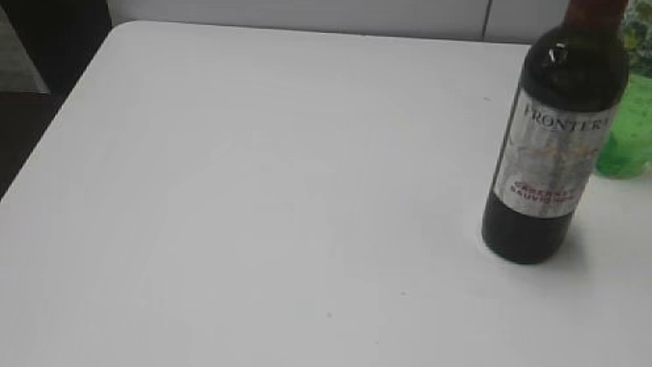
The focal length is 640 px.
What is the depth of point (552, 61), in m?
0.355
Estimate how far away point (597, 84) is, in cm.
35.0
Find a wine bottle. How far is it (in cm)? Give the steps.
Pixel: (575, 74)
Opposite edges: (518, 92), (610, 123)
Size in the image = √((610 − 518)² + (123 − 92)²) = 97 px
Actual size ≈ 5.4 cm
Depth = focal length × actual size / size in the image = 640 × 5.4 / 97 = 35.6 cm
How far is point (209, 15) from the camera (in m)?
0.689
